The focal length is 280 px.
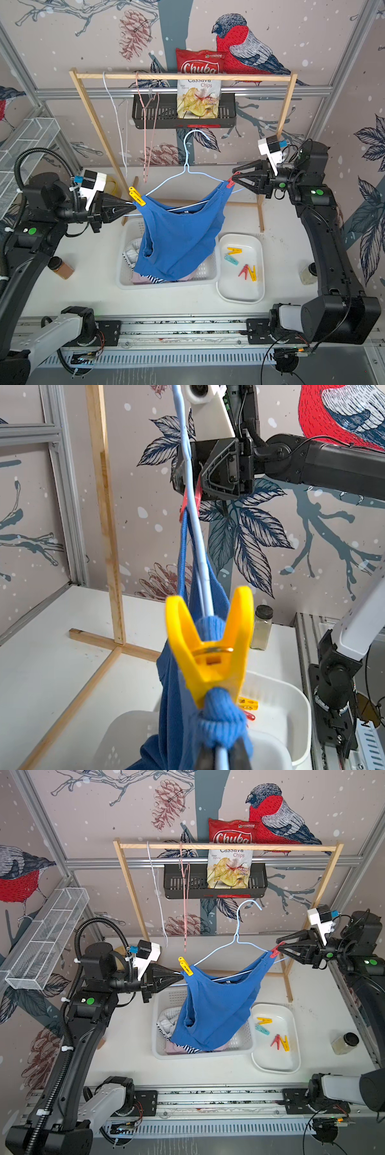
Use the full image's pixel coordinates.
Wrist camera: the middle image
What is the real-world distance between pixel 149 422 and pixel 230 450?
19.11 inches

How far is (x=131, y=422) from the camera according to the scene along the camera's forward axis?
75.7cm

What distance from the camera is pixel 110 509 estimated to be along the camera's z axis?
0.533 metres

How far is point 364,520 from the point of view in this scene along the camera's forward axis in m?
0.714

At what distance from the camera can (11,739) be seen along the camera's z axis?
1.660 feet

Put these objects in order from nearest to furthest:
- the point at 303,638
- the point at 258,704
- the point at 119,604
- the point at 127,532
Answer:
1. the point at 258,704
2. the point at 119,604
3. the point at 303,638
4. the point at 127,532

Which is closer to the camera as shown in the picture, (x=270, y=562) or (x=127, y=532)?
(x=270, y=562)

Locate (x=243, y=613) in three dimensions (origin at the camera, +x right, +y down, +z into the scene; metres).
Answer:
(0.016, 0.011, 0.088)

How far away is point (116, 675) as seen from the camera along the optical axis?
24.88 inches

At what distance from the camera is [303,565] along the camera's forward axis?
2.641ft

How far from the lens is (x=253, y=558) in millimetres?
833

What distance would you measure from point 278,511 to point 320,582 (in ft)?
0.777

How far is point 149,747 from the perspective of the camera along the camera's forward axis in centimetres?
36.5

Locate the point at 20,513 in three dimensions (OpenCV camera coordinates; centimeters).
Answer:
(-44.4, -15.4, 78.9)

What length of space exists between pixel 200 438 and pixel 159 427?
424 millimetres

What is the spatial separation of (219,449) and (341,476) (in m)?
0.187

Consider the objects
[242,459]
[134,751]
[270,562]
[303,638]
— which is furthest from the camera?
[270,562]

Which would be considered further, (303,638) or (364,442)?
(303,638)

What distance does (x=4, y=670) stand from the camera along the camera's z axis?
634 mm

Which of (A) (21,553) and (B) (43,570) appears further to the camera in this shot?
(B) (43,570)

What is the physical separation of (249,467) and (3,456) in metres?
0.622

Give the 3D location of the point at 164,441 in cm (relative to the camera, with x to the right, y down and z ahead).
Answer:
(-6.9, -32.6, 75.6)

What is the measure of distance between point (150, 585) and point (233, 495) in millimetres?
638
